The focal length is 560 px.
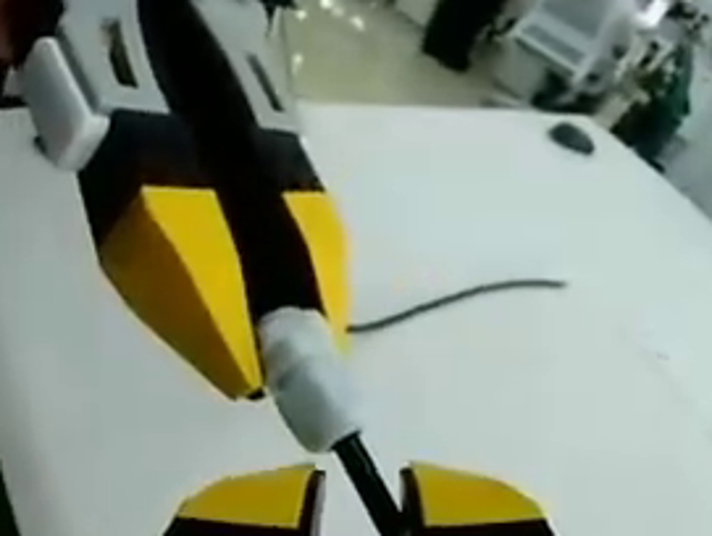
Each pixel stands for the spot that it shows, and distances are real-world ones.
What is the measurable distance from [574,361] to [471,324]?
0.373ft

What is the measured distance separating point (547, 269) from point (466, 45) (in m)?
3.284

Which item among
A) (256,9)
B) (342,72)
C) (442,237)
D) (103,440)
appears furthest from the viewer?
(342,72)

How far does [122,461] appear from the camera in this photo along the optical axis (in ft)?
0.948

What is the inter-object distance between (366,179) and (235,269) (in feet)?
1.647

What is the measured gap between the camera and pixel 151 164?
11.4 centimetres

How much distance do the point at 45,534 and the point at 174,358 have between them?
0.494 ft

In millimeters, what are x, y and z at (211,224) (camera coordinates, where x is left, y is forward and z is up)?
(32, 119, 9)

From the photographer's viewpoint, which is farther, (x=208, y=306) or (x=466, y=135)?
(x=466, y=135)

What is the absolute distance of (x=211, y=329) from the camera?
0.371 ft

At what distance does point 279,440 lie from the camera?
0.341 meters

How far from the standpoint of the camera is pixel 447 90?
3.234 metres

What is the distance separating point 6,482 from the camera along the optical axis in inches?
9.72

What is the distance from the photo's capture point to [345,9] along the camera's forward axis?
3792 mm

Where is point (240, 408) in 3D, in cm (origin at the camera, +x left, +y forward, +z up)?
(7.4, 34.8, -9.2)

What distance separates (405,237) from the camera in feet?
1.829

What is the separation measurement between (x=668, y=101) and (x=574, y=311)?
2.166 metres

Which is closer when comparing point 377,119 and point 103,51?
point 103,51

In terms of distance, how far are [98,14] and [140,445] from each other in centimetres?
25.6

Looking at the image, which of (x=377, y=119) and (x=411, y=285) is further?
(x=377, y=119)

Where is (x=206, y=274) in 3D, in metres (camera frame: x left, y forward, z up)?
(0.031, 0.113, -0.002)

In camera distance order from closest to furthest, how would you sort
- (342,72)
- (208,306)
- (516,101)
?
(208,306) < (342,72) < (516,101)

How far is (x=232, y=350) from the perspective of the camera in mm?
114
